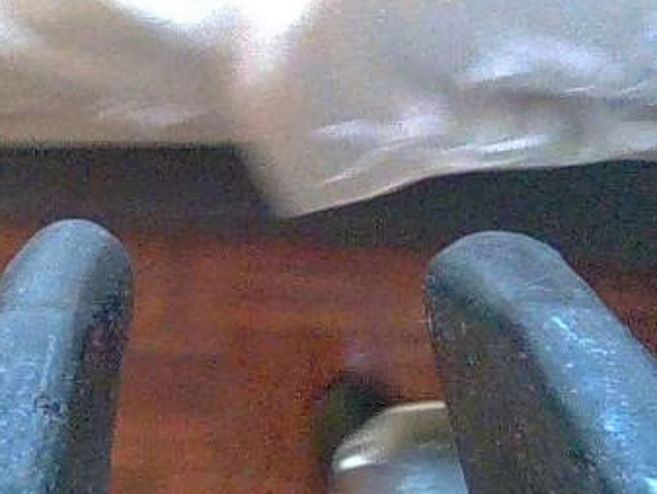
- whats closer to the camera the point at (112,81) or the point at (22,321)
Reply in plain English.
- Between the point at (22,321) and the point at (112,81), the nearer to the camera turns out to be the point at (22,321).
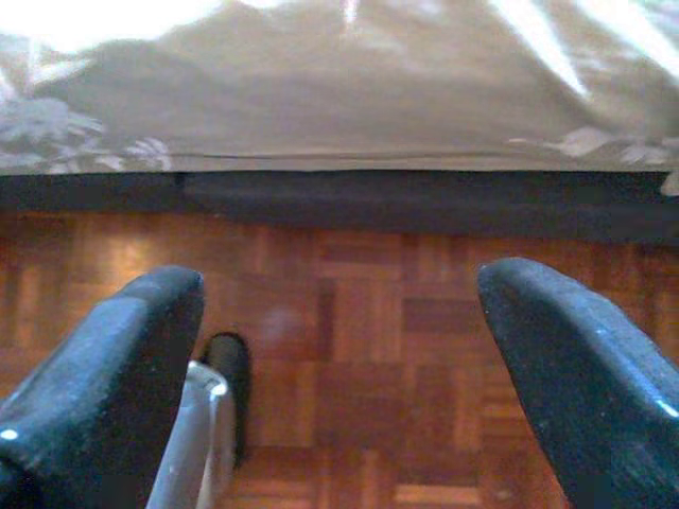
- whats closer to the camera the point at (92,443) or the point at (303,48)
Reply in plain English.
- Between the point at (303,48) and the point at (92,443), the nearer to the camera turns out to be the point at (92,443).
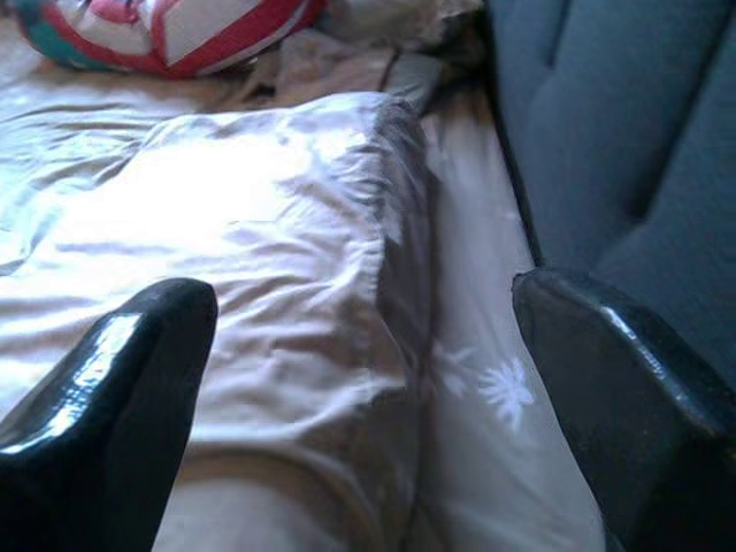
- whats closer to the camera the point at (207,462) or the point at (130,358)
Reply in plain English.
- Between the point at (130,358) and the point at (207,462), the nearer to the camera turns out to be the point at (130,358).
